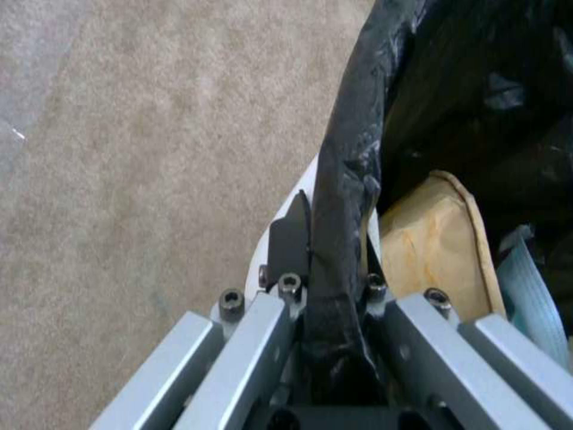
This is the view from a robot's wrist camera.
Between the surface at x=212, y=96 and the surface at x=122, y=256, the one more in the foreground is the surface at x=122, y=256.
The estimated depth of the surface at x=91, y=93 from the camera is four hundred seventy-two millimetres.
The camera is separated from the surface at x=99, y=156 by four hundred fifty-four millimetres.
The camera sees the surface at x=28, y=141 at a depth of four hundred twenty-five millimetres.
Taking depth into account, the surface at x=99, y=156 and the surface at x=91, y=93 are eighty-six millimetres apart.
